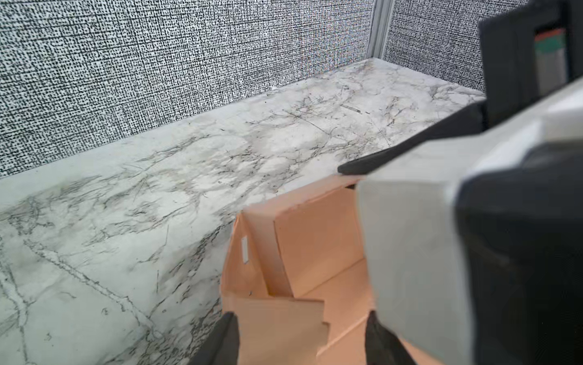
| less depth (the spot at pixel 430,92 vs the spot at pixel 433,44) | spot at pixel 430,92 |
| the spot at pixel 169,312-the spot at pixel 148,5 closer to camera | spot at pixel 169,312 |
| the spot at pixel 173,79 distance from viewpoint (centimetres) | 44.5 |
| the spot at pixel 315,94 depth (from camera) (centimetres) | 52.6 |
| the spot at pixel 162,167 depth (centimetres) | 34.6 |
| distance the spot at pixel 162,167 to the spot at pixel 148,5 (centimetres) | 22.1 |
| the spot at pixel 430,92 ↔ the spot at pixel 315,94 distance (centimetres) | 24.3 |
